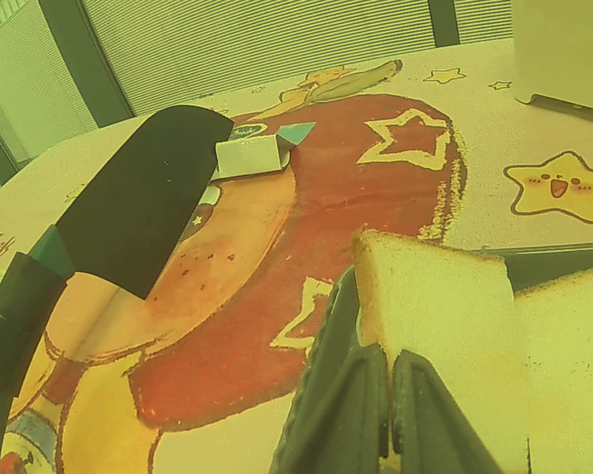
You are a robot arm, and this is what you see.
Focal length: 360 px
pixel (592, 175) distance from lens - 14.4 cm.
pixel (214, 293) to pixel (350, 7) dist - 110.4 cm.
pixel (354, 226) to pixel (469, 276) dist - 9.1 cm.
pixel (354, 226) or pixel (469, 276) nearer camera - Pixel (469, 276).
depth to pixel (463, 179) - 18.6 cm.
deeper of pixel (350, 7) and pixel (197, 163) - Pixel (350, 7).
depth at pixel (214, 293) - 19.8 cm.
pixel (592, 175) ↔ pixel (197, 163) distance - 26.1 cm.
